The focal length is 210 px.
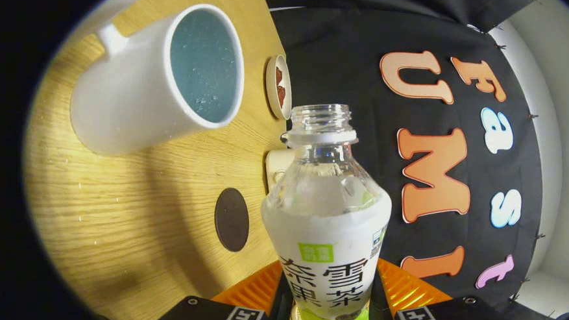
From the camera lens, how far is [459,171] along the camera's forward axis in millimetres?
576

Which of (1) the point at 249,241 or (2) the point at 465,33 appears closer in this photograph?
(1) the point at 249,241

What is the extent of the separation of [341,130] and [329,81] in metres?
0.696

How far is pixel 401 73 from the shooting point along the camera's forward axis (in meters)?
0.658

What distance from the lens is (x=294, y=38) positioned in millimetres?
746

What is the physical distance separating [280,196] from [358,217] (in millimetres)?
32

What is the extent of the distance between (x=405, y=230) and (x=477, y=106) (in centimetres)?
68.7

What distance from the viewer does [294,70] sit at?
72.4 cm

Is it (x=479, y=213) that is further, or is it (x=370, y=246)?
(x=479, y=213)

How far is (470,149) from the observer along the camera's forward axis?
0.579 meters

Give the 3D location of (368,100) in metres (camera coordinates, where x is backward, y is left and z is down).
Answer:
(-0.660, -0.278, -0.239)

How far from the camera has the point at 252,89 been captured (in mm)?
376

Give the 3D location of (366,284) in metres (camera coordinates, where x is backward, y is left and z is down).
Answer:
(-0.085, -0.038, 0.073)

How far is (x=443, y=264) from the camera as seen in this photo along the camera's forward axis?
540mm

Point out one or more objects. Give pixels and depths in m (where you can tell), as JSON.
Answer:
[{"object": "white cup", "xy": [156, 81]}, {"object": "bottle", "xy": [326, 223], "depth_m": 0.069}, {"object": "table", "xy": [107, 219]}, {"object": "small dish", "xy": [279, 87]}, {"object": "dark round coaster", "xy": [231, 219], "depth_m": 0.254}]

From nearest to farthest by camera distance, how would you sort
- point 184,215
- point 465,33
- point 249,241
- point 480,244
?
point 184,215 → point 249,241 → point 480,244 → point 465,33

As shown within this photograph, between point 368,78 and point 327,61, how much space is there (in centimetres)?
17.0

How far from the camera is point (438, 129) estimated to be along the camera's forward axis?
60.6 cm
